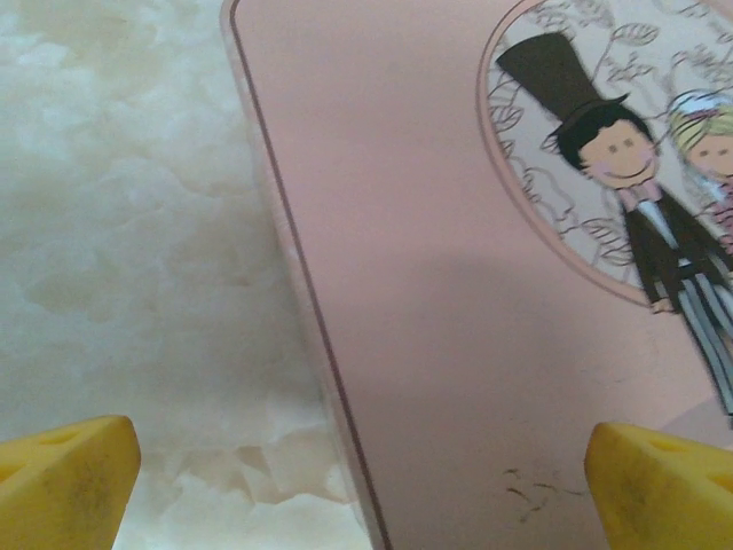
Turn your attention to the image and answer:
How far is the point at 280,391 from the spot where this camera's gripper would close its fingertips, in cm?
9.3

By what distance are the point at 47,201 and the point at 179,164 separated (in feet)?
0.185

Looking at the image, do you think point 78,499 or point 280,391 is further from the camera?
point 280,391

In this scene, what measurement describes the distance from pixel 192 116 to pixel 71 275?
0.294 ft

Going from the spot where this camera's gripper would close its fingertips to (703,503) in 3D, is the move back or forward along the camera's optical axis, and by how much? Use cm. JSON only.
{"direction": "back", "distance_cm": 3.0}

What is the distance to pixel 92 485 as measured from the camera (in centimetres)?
8.0

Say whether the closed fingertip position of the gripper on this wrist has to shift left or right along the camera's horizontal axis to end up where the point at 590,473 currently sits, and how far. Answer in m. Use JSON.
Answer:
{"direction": "right", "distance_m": 0.048}

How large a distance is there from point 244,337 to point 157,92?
126 mm

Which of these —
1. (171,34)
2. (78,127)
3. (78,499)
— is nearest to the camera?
(78,499)

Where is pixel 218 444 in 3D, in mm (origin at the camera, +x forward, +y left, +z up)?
(171, 54, -63)

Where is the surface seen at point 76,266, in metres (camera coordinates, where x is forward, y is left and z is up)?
(0.184, 0.117, 0.005)

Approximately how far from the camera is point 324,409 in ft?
0.591

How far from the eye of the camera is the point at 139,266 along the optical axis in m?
0.187

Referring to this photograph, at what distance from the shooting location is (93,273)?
184mm

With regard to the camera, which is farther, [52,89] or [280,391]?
[52,89]

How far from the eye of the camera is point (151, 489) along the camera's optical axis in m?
0.164

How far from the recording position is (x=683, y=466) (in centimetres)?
7.1

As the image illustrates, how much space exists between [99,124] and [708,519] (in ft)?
0.797

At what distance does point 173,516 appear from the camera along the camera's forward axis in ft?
0.533

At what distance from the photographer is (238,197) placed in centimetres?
20.2

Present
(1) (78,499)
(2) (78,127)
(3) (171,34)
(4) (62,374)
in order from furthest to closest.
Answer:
(3) (171,34) → (2) (78,127) → (4) (62,374) → (1) (78,499)

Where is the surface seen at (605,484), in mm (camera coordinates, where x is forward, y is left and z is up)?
(89, -49, -41)

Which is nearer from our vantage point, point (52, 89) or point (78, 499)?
point (78, 499)

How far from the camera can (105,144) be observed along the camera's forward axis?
0.201 m

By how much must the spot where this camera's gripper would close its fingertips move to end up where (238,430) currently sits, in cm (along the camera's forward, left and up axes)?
(8.0, 4.7, -2.4)

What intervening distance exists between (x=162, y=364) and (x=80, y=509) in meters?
0.104

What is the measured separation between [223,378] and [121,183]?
0.320 ft
